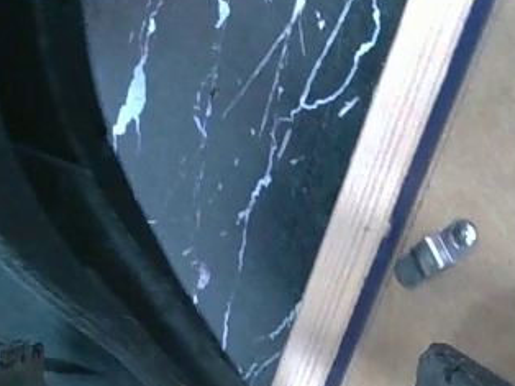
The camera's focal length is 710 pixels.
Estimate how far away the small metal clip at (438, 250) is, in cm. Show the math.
Actual size ≈ 2.2 cm
Endpoints: (396, 275), (476, 230)
Size in the image = √((476 - 396)² + (275 - 230)²) = 92 px
Distance from the camera = focal length × actual size / size in the image = 710 × 2.2 / 92 = 17.0 cm
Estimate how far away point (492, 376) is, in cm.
11.8
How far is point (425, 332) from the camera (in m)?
0.17
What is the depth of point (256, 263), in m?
0.22
